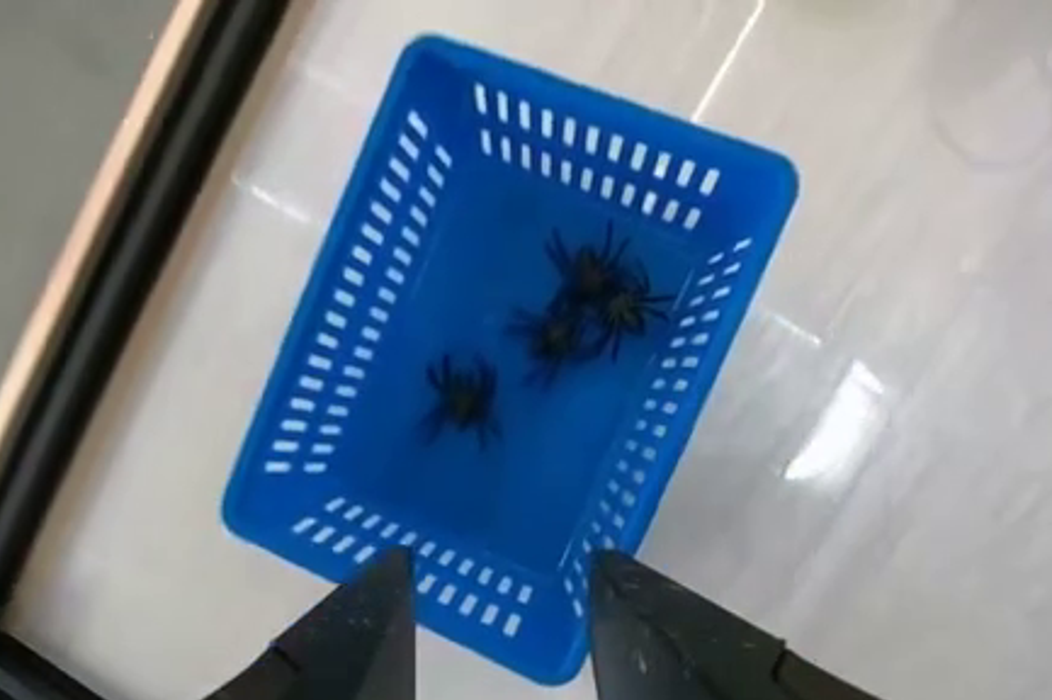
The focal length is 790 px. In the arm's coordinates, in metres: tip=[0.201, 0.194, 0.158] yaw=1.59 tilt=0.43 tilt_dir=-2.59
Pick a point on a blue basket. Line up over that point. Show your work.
Blue basket: at (496, 365)
Going straight down, the gripper lands at: (573, 511)
Error right in the picture ≈ -0.025 m
Error up in the picture ≈ 0.049 m
Picture right, in the arm's axes = (cos(yaw), sin(yaw)) = (cos(1.59), sin(1.59)) = (-0.019, 1.000)
Picture up, in the arm's axes = (-sin(yaw), cos(yaw)) = (-1.000, -0.019)
Move = error right * picture right + error up * picture up = -0.025 * (-0.019, 1.000) + 0.049 * (-1.000, -0.019) = (-0.049, -0.026) m
Target = tip + move = (0.201, 0.194) + (-0.049, -0.026) = (0.152, 0.168) m
Distance to move = sqrt((-0.049)^2 + (-0.026)^2) = 0.055 m
Lined up already (within 0.02 m)? 0.055 >= 0.02, so no
